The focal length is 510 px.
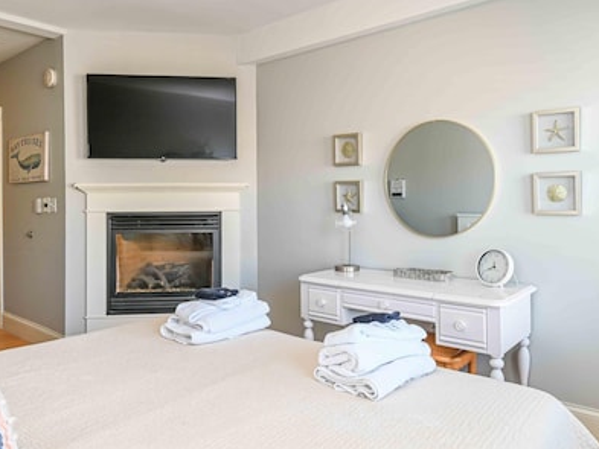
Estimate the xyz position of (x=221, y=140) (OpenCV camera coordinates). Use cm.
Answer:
(-58, -64, 388)

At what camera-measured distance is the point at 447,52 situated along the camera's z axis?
9.15 feet

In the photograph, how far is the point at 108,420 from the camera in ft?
4.51

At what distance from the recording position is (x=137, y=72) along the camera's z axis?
394 cm

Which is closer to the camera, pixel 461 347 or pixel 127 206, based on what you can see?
pixel 461 347

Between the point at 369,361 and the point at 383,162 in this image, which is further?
the point at 383,162

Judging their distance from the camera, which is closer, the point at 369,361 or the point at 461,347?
the point at 369,361

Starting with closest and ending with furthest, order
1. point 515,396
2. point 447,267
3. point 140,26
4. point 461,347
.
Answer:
point 515,396, point 461,347, point 447,267, point 140,26

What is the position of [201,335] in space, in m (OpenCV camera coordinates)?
(-0.37, 0.42, 2.03)

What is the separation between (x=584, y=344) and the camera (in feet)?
7.86

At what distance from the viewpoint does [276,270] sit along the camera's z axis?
3872mm

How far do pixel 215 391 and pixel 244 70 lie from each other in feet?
9.70

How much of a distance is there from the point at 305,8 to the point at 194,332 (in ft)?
7.61

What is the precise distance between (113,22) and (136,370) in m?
2.85

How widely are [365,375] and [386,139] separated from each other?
1945mm

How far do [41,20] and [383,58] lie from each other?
246cm

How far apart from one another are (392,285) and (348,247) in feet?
2.50

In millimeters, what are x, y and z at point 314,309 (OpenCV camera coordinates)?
(96, 491, 3003)

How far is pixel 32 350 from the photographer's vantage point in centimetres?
200

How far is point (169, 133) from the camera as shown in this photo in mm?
3844

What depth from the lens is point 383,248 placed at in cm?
318

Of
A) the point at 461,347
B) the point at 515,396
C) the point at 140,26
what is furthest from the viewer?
the point at 140,26

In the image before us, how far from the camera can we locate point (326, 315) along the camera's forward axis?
9.66ft
